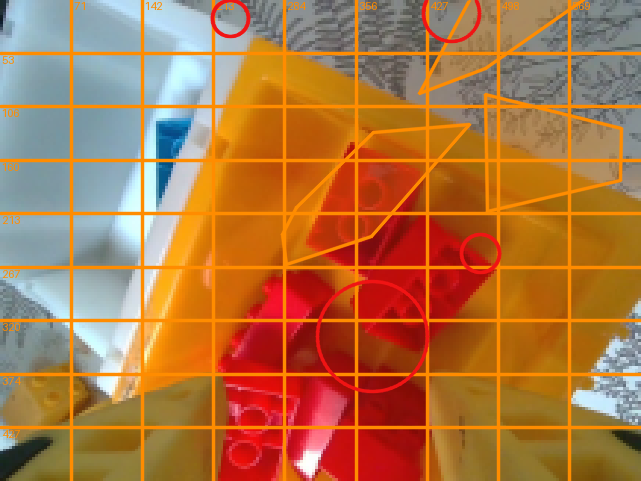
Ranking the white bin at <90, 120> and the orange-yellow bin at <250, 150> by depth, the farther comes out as the white bin.
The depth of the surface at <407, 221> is 0.158 metres.
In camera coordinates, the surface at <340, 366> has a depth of 0.171 metres.
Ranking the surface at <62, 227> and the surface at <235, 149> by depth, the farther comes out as the surface at <62, 227>.
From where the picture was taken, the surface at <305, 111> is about 0.137 metres away.
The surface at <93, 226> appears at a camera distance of 0.230 metres.
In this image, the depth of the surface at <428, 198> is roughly 0.168 metres.
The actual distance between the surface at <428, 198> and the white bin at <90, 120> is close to 0.172 metres.
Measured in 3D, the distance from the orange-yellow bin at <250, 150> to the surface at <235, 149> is 0.006 metres.
